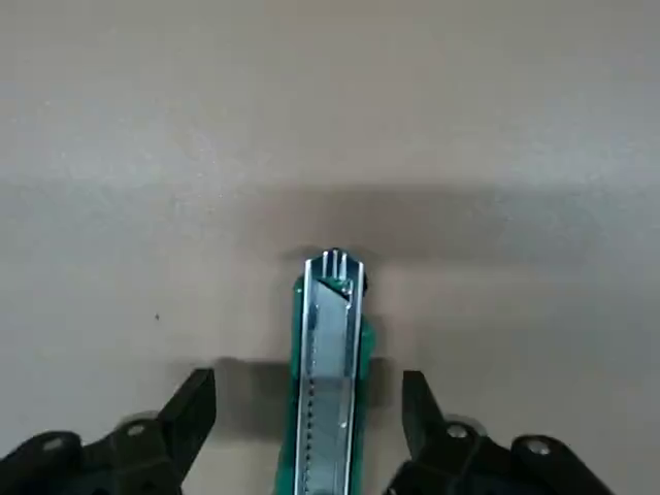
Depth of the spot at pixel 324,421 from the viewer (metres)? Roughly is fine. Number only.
0.14

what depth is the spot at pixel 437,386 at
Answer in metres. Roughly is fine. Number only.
0.16

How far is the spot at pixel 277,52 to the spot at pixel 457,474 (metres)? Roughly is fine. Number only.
0.14

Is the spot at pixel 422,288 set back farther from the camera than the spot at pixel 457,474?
yes

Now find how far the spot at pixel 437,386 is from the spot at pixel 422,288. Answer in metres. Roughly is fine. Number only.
0.04

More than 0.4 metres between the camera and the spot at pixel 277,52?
no

